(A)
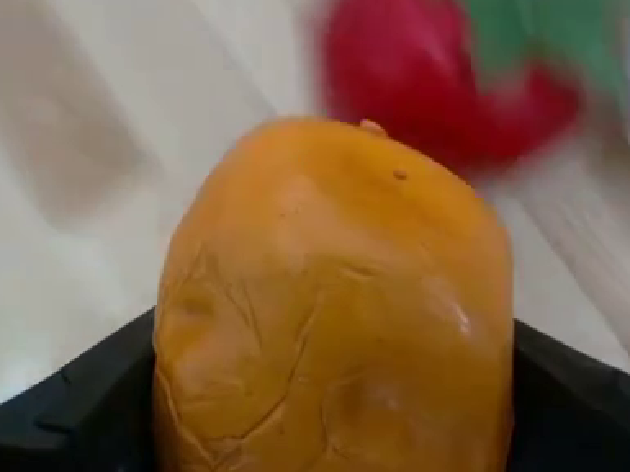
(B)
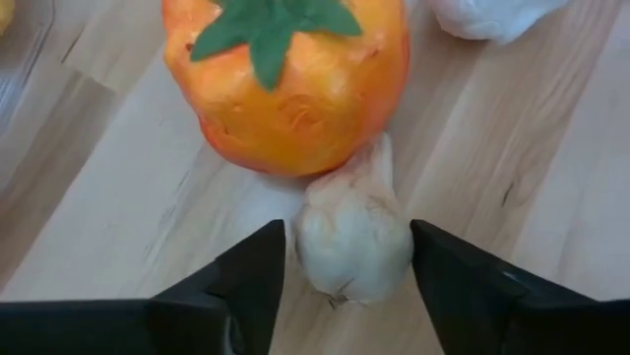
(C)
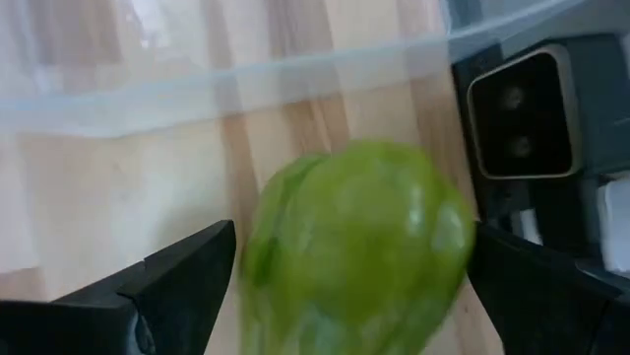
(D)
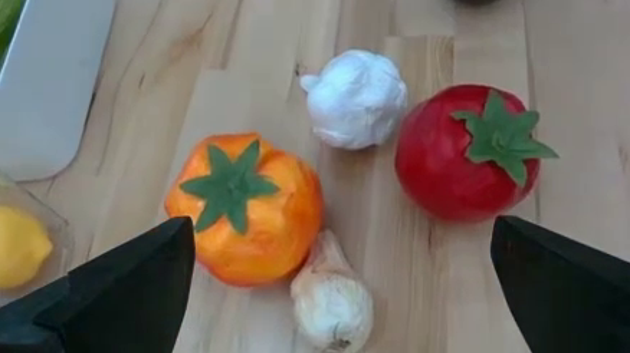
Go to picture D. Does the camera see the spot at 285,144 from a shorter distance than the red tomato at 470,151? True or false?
False.
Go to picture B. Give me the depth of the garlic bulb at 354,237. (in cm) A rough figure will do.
10
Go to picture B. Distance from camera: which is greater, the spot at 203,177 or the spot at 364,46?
spot at 203,177
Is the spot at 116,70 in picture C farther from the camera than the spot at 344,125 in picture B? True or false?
True.
